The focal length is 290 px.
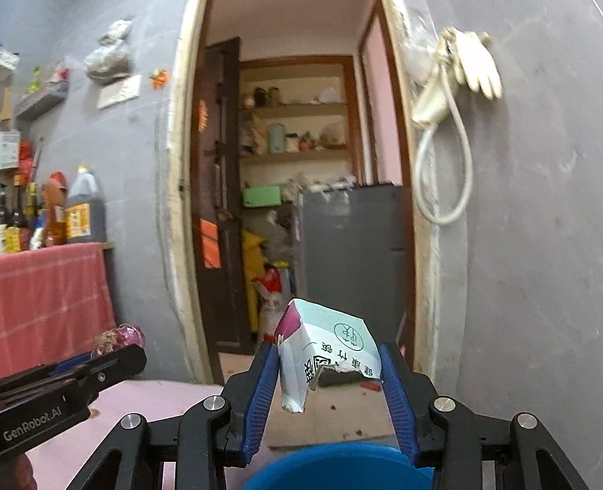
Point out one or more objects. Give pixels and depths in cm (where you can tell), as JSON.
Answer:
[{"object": "open doorway", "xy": [297, 196]}, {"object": "torn white paper carton", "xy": [326, 356], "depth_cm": 9.8}]

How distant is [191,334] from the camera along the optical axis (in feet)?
2.56

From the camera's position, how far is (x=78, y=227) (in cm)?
66.4

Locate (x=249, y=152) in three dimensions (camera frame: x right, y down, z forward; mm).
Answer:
(-379, -667, 1990)

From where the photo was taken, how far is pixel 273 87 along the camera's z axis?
2.01m

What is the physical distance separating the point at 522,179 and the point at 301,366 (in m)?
0.64

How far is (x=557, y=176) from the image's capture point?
0.37 m

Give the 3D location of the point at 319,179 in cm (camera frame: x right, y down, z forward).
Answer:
(12.5, -48.3, 207.3)

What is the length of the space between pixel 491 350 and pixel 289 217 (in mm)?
1320

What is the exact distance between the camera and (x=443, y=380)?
778 millimetres

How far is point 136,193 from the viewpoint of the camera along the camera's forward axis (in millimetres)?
749

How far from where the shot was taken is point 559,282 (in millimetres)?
378

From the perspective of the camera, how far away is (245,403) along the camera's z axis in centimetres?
7.6

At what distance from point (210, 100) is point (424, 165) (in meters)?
1.37

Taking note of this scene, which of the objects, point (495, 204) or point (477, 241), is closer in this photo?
point (495, 204)

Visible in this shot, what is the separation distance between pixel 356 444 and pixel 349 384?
36.60 inches

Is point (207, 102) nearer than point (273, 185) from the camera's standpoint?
Yes

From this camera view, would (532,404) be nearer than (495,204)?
Yes
